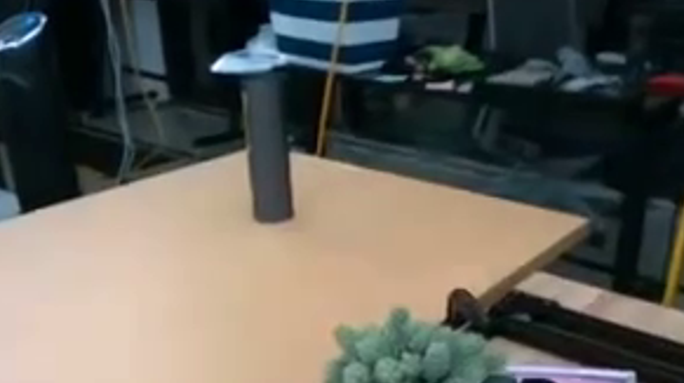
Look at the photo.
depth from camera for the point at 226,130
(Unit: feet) 14.6 ft
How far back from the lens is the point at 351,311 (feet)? 3.0 ft
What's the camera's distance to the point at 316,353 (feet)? 2.7 ft
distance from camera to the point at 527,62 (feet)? 8.3 ft
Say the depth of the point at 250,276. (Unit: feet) 3.3 ft
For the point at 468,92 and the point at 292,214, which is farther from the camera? The point at 468,92
